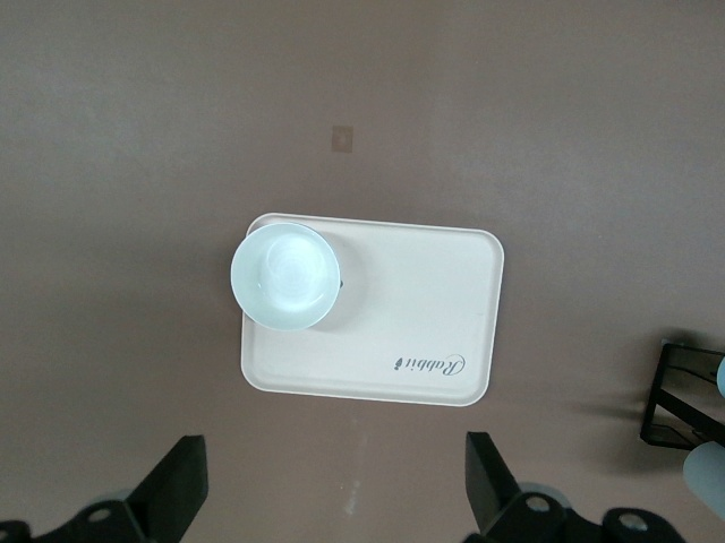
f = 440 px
**Give the 3D distance separating the bowl at (286, 274) and the tray at (408, 307).**
About 15.3 centimeters apart.

**Checking: how far is the point at (288, 274) from my camera right now?**
I'd estimate 51.9 centimeters.

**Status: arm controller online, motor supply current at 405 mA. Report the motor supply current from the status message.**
The motor supply current is 405 mA.

**Depth estimate for the tray at (408, 307), please.**
The depth is 54.1 centimeters.

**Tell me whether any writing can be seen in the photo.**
Yes, there is writing in view.

**Looking at this photo, what's the depth of the bowl at (286, 274)?**
Close to 51.9 centimeters.

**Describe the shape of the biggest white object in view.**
It is a rectangle with rounded corners.

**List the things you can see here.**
I can see a pale blue bowl, a white tray, a black rack with pale blue items at the right edge, and black gripper parts at the bottom.

